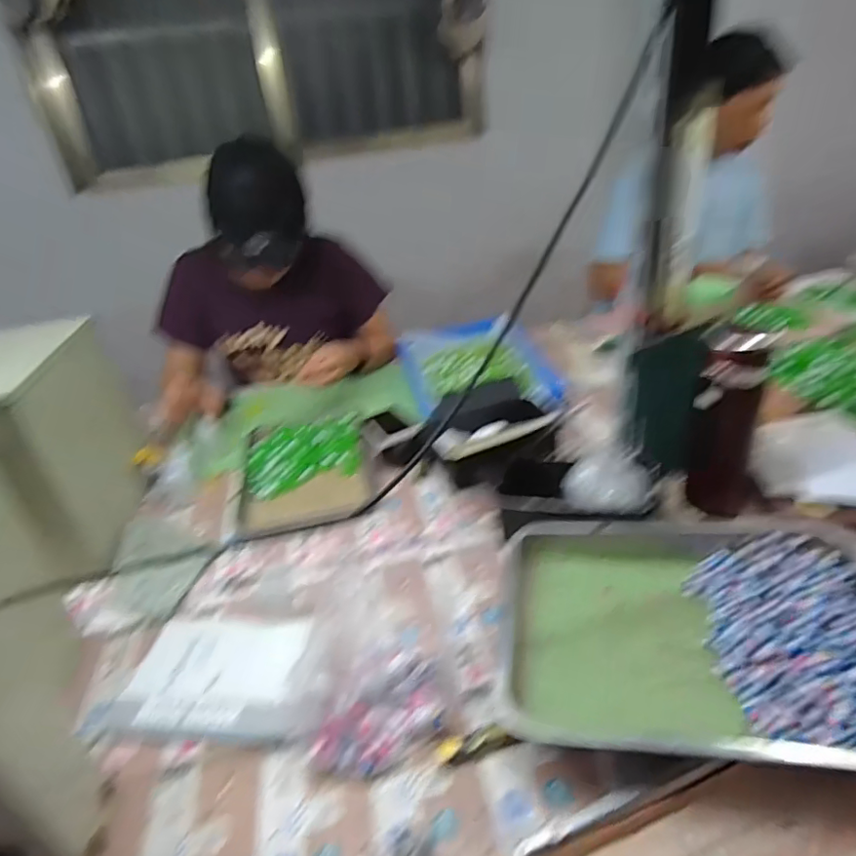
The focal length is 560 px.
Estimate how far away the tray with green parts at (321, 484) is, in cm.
90.7
